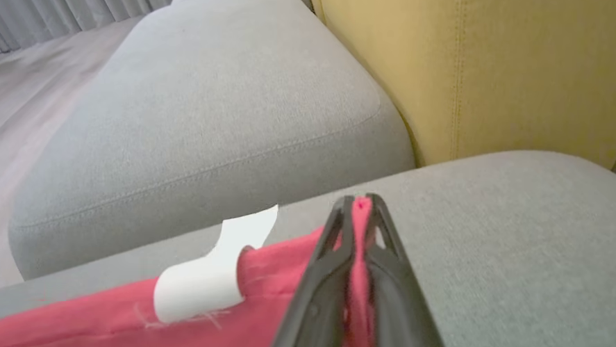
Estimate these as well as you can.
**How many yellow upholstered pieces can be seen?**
one

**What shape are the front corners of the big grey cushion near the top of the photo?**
The cushion's front corners are rounded.

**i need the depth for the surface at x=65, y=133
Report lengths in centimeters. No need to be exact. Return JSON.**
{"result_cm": 58}

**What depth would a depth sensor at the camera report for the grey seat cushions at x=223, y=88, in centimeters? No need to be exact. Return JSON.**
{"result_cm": 55}

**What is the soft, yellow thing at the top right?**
a yellow cushion or sofa part

